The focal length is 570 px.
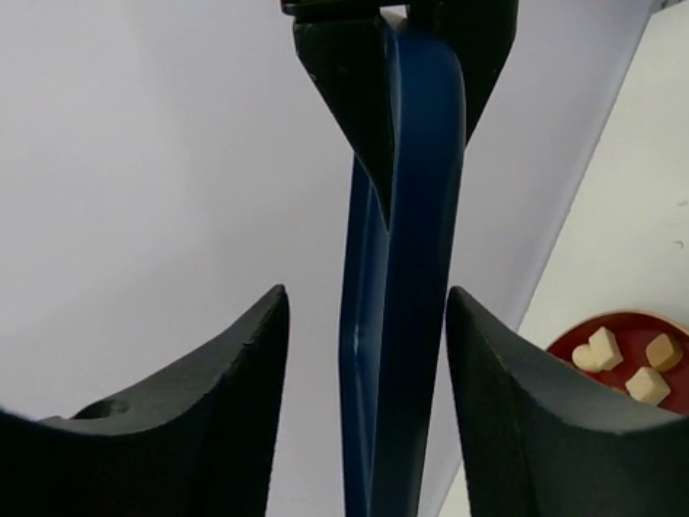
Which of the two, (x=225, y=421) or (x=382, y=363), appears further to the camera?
(x=382, y=363)

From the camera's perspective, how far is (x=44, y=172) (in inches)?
24.27

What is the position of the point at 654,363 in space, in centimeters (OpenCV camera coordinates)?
(25.1, 8.5, 45.0)

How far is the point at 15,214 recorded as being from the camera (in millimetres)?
615

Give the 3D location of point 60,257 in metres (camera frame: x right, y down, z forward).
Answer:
(-0.302, -0.002, 0.627)

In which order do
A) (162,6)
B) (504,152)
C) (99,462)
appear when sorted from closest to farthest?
(99,462) → (162,6) → (504,152)

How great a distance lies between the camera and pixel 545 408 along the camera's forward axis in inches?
2.85

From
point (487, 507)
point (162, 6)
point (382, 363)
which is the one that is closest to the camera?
point (487, 507)

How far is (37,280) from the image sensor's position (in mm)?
625

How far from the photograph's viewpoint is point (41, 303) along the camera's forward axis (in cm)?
62.8

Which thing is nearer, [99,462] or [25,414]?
[99,462]

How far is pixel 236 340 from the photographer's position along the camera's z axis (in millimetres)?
109

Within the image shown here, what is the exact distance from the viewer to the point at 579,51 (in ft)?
2.289

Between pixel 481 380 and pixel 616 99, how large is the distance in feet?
2.387

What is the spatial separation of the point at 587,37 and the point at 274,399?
2.388 ft

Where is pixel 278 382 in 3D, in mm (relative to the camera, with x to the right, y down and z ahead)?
(-15, 28, 132)

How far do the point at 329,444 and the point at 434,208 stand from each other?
63.0 centimetres

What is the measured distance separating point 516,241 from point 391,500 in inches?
23.86

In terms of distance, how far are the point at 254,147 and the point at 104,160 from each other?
15.9 centimetres

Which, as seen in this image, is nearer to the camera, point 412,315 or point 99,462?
point 99,462

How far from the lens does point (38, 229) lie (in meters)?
0.620

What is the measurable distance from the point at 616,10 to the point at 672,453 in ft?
2.653

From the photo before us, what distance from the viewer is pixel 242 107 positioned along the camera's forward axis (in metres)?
0.640
